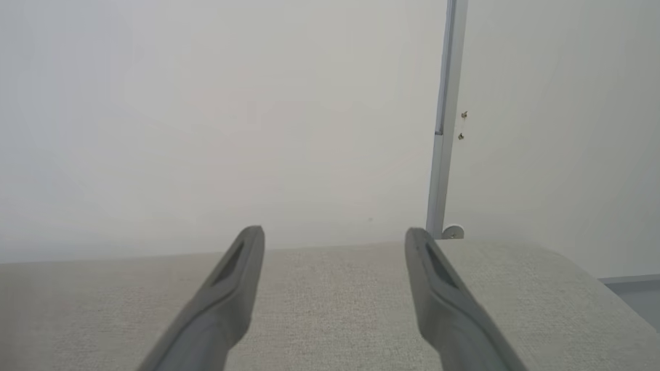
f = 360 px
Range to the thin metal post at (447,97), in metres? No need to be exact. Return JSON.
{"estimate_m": 0.59}

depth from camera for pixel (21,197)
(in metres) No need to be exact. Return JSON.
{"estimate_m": 0.55}

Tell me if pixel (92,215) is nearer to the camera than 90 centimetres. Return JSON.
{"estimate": true}

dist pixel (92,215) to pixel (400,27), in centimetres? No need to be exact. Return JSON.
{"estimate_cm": 55}

